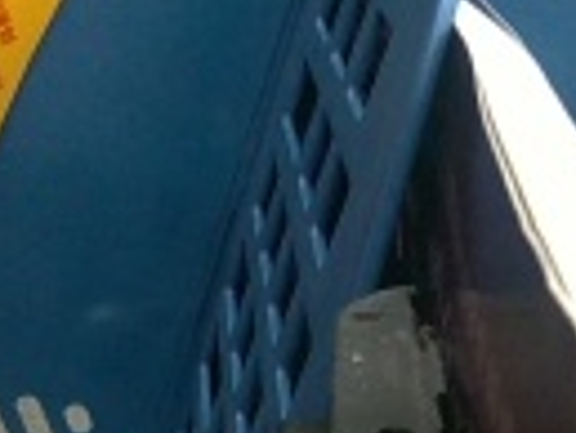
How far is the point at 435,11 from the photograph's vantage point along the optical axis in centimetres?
10.1

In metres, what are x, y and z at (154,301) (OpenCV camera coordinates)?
(-0.028, 0.019, 0.212)

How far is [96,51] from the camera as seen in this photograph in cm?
18.9

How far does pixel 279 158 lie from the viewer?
0.173 meters

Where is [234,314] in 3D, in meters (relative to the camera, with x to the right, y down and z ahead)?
(-0.010, 0.019, 0.183)

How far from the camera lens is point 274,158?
177mm

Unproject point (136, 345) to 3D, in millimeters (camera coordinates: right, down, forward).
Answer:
(-33, 29, 216)

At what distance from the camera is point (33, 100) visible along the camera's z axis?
7.54 inches

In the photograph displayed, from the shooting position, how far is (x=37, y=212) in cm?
20.1

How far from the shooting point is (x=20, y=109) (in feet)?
0.629

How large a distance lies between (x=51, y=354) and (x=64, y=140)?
5.0 centimetres

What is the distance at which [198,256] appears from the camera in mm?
209

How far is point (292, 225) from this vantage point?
14.9cm
